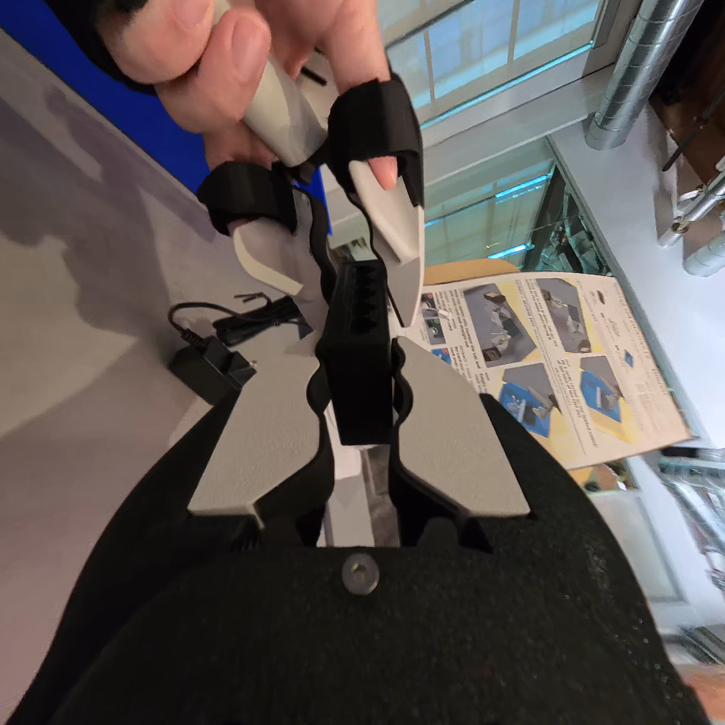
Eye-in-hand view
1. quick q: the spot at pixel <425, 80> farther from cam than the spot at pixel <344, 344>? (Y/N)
Y
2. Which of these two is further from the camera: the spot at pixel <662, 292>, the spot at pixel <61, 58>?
spot at pixel <662, 292>
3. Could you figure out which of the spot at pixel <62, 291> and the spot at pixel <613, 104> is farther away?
spot at pixel <613, 104>
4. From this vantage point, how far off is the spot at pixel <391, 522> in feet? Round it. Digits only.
9
